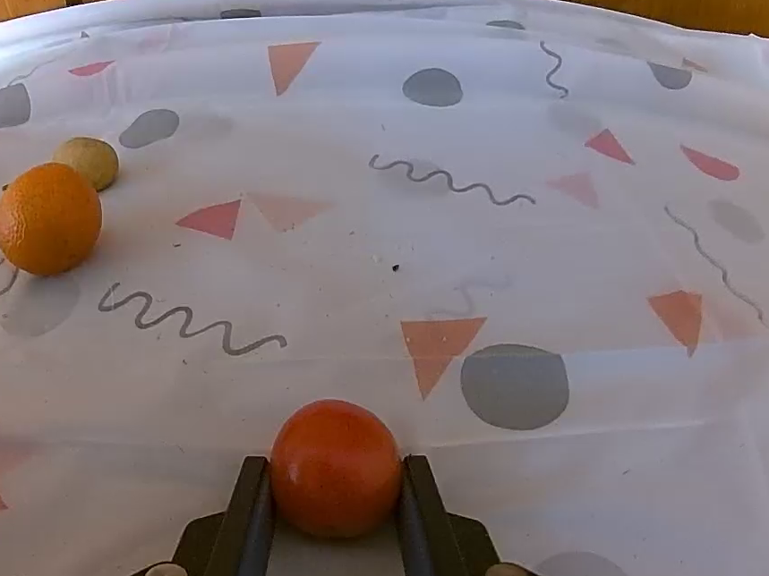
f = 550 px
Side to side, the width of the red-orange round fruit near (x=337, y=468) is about 2.7 cm.
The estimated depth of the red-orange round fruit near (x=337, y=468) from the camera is 10.7 cm.
